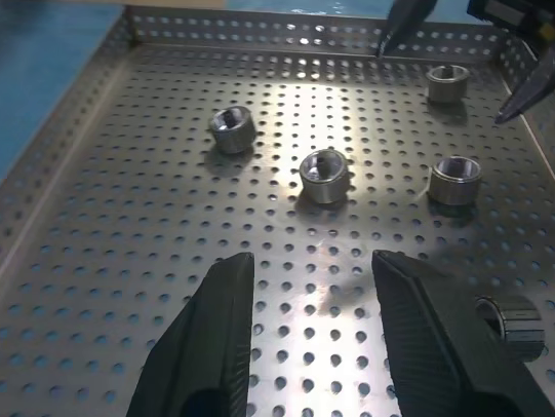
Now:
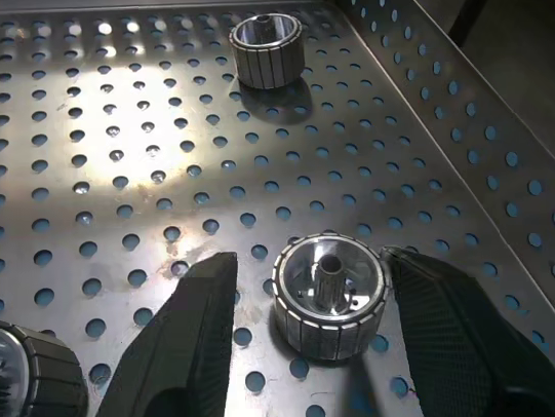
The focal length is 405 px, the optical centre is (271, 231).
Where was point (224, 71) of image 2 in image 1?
[418, 92]
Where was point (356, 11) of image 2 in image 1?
[506, 70]
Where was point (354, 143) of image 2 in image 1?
[485, 136]
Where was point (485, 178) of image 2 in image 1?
out of view
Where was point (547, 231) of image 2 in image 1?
out of view
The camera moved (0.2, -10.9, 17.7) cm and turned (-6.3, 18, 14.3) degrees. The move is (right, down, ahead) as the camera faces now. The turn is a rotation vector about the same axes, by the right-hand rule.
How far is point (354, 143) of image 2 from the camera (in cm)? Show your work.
Same point in image 1: (485, 136)
Lens distortion: small
Corrected for the turn = (485, 136) rotated by (6.3, -18, -14.3) degrees = (315, 67)
Disparity in y = 67 - 143 = -76 px
Pixels from centre = 67 - 231 = -164 px
Depth = (focal length * move down - pixels from centre * move ahead) / disparity = (405 * (-10.9) - (-164) * 17.7) / (-76) = (-4414.5 - (-2902.8)) / (-76) = -1511.7 / (-76) = 19.9 cm
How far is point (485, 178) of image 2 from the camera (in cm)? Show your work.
Same point in image 1: out of view, so can't triangulate
Depth by eye ≈ 17.3 cm
